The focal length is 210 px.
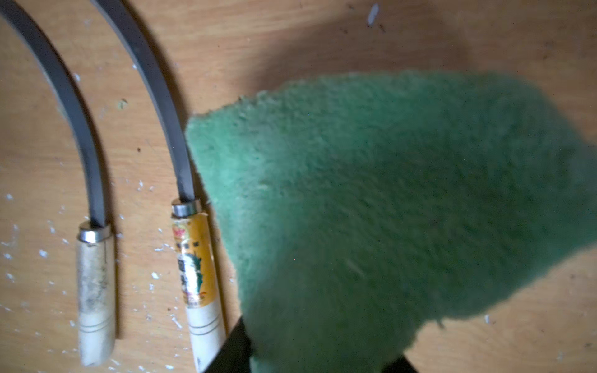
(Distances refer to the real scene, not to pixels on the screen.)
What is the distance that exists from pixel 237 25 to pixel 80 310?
0.239 m

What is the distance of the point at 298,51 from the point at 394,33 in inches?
1.84

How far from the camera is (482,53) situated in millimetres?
95

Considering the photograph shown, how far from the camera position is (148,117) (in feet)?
0.452

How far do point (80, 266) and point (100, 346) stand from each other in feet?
0.269

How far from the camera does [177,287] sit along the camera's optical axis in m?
0.177

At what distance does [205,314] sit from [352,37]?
18.5 cm

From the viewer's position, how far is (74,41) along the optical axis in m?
0.133

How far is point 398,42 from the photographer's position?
10.0 cm

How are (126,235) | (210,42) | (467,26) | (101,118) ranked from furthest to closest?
(126,235)
(101,118)
(210,42)
(467,26)

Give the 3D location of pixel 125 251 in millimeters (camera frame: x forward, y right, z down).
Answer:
(177, -150, 53)

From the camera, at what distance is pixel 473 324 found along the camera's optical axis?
0.134 m

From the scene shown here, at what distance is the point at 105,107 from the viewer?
0.142m

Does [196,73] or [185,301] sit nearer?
[196,73]

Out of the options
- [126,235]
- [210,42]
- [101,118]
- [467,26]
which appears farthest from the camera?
[126,235]

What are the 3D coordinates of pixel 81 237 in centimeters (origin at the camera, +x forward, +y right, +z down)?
(15.5, -16.4, 3.7)

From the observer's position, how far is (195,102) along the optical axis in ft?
0.420

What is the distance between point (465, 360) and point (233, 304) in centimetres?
17.1

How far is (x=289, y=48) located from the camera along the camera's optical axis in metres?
0.109

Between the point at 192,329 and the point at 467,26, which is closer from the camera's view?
the point at 467,26

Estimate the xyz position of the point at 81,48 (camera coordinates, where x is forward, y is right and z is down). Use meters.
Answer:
(0.133, -0.141, -0.081)

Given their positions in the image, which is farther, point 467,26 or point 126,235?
point 126,235
